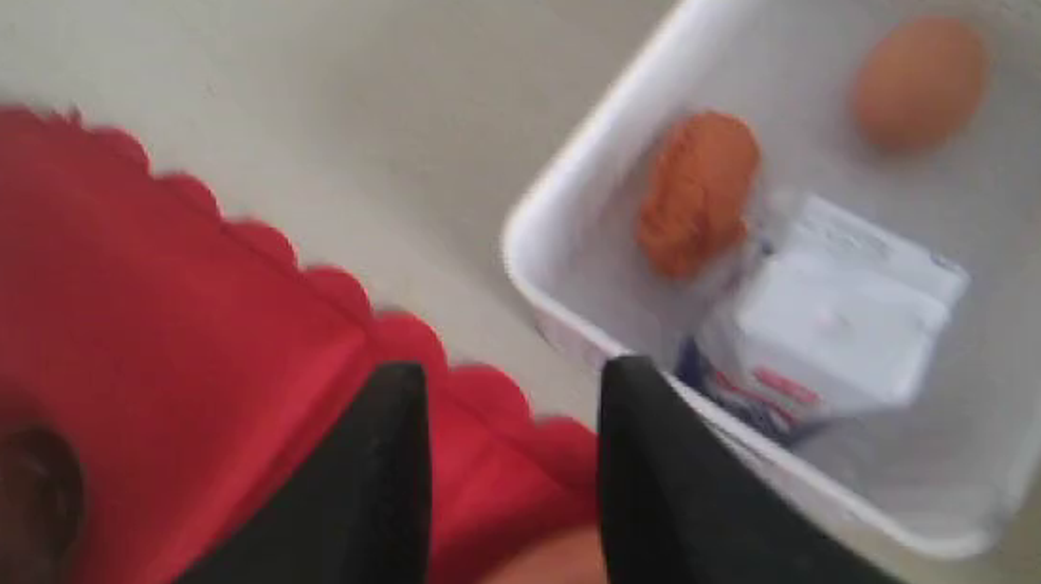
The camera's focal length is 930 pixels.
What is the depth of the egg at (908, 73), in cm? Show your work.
True size ≈ 4.3 cm
Edge pixels: (878, 43), (962, 127)
Size in pixels = √((962 − 878)² + (127 − 43)²) = 119 px
Depth = focal length × true size ÷ size in pixels = 930 × 4.3 ÷ 119 = 33.6 cm
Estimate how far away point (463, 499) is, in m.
0.315
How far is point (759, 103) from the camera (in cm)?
37.5
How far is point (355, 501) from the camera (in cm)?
8.3
